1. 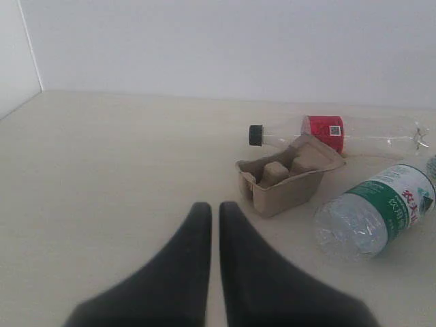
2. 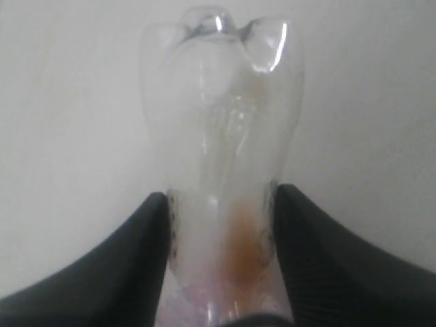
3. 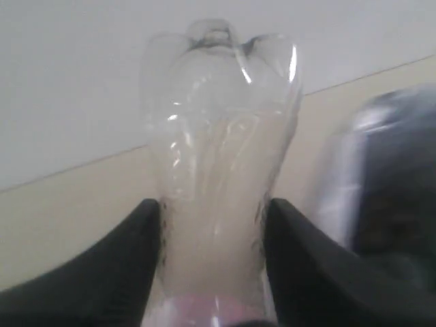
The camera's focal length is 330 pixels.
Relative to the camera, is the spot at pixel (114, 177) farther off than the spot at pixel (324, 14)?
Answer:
Yep
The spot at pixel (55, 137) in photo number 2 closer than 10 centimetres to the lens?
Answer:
Nope
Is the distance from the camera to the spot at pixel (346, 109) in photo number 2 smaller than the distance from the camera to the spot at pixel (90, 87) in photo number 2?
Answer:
Yep
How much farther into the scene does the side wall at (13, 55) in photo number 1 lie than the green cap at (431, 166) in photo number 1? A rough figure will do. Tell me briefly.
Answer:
By about 18 centimetres.
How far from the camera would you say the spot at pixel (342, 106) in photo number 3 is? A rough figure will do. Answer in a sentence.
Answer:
The depth is 62 centimetres.
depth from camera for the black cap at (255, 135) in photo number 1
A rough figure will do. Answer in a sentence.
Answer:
The black cap at (255, 135) in photo number 1 sits about 50 centimetres away.
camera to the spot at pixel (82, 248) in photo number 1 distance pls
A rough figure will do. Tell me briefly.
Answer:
Maybe 36 centimetres.
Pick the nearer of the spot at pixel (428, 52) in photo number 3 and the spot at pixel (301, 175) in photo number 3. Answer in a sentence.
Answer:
The spot at pixel (301, 175) in photo number 3 is closer to the camera.
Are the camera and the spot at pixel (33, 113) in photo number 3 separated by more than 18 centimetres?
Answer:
Yep
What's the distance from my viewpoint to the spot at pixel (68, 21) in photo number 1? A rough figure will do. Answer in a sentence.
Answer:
Its depth is about 64 centimetres.
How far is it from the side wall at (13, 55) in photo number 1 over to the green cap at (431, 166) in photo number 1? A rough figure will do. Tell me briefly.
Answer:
Close to 74 centimetres.
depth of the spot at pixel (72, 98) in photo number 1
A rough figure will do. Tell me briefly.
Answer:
Estimated at 70 centimetres.
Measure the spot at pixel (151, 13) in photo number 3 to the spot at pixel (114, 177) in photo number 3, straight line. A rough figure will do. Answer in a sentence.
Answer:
I get 28 centimetres.
